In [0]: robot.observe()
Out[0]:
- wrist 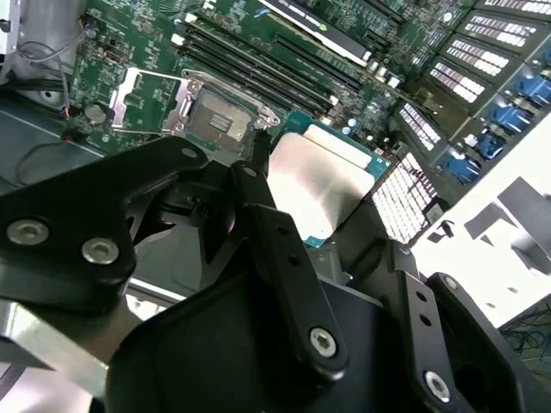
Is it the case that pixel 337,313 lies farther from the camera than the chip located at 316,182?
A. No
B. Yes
A
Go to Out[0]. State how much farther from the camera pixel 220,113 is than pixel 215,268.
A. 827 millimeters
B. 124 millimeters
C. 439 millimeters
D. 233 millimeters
D
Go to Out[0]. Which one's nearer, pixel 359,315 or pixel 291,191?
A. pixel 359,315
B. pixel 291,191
A
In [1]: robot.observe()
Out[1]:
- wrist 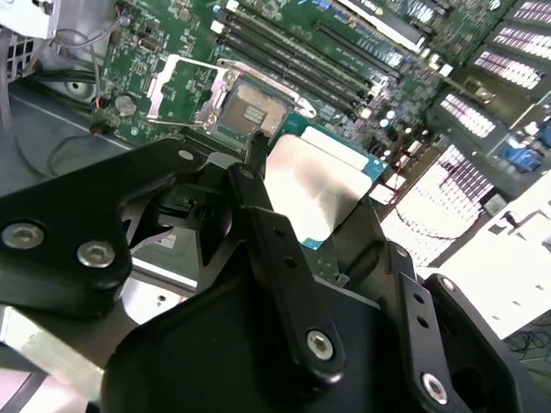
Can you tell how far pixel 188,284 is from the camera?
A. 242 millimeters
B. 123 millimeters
A
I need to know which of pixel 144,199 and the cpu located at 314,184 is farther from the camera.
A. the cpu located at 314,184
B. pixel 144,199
A
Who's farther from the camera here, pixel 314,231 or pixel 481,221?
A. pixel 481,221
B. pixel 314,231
A
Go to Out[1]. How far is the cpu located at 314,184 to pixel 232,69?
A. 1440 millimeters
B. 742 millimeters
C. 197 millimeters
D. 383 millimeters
C
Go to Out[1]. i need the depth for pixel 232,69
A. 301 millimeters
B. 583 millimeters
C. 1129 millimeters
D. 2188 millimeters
A
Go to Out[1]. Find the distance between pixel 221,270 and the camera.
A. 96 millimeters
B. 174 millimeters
A
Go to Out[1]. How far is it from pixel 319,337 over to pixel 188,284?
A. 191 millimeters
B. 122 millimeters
A
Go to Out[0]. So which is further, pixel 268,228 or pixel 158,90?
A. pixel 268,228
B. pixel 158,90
B
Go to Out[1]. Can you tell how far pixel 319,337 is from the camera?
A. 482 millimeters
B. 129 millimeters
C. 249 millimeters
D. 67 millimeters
D
